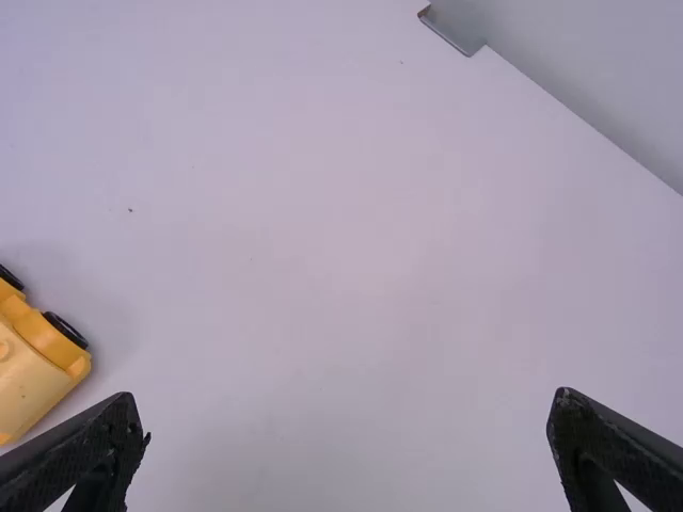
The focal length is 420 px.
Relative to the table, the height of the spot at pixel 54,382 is 26 mm.
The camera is 250 mm above the table.
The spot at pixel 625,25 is 66 mm above the table.
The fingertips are 151 mm off the table.
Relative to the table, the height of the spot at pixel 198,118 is 0 mm.
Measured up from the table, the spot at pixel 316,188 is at 0 mm.
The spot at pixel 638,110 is 21 mm above the table.
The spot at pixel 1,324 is 39 mm above the table.
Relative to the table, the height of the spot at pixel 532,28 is 22 mm.
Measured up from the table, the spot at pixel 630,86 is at 32 mm.
